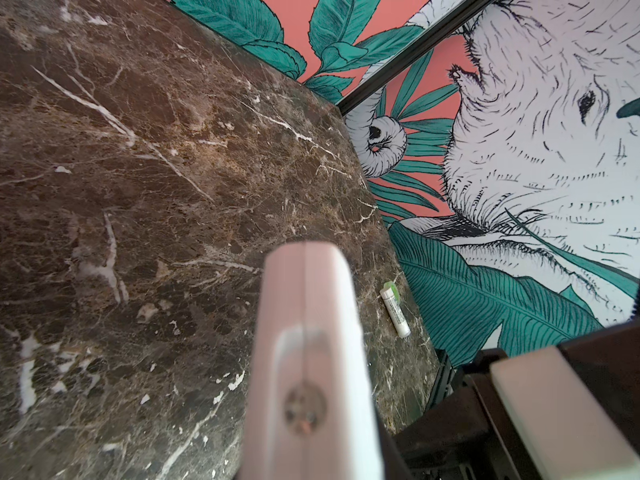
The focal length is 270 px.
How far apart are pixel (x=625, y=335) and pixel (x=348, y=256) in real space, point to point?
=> Roughly 44.0 centimeters.
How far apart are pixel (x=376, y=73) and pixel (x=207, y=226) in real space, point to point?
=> Roughly 68.6 centimeters.
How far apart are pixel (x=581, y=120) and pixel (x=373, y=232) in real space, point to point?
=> Roughly 48.0 centimeters.
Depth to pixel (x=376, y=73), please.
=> Roughly 75.1 centimeters.
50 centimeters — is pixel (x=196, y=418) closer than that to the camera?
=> Yes.
